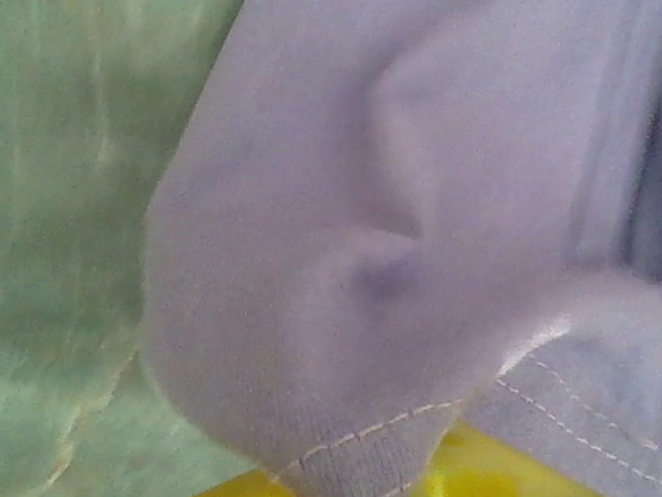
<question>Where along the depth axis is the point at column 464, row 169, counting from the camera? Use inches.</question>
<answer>6.3 inches</answer>
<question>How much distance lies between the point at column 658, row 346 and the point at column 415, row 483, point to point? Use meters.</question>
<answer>0.140 meters</answer>
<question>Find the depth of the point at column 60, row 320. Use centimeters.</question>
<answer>13.9 centimeters</answer>
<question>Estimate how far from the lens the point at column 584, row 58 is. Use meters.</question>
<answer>0.166 meters</answer>
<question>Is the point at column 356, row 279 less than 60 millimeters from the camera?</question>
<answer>No</answer>
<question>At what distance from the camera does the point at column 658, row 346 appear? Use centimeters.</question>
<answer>18.0 centimeters</answer>
